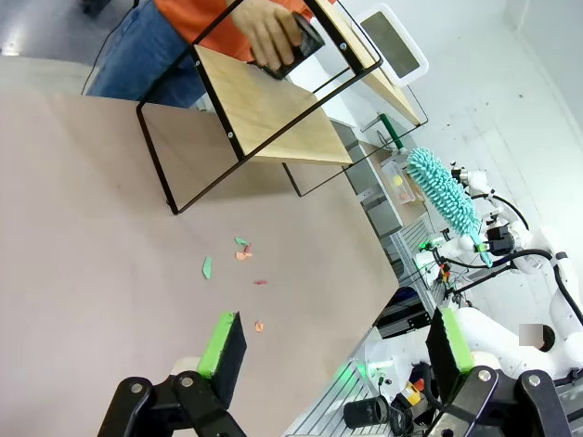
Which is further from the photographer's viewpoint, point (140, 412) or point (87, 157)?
point (87, 157)

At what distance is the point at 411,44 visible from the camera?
1.509 ft

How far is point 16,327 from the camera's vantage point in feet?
0.792

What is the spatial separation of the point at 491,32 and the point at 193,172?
4.146 meters

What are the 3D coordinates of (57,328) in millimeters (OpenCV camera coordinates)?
(-248, 115, 280)

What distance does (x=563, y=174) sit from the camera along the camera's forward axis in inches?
111.77

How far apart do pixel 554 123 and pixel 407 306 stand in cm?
285.2

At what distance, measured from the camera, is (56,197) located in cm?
34.2

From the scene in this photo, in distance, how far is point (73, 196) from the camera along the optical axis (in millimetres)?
364

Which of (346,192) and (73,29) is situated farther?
(73,29)

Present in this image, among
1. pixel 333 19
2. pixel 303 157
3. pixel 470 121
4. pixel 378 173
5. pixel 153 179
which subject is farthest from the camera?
pixel 470 121

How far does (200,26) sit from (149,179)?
15.18 inches

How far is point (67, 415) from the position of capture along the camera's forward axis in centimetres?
24.1

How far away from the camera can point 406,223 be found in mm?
2051

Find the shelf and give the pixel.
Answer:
(273,122)

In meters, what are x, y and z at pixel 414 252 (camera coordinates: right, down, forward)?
(0.780, 0.216, 2.027)

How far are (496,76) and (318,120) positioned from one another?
3639 mm

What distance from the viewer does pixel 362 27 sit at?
45.2cm
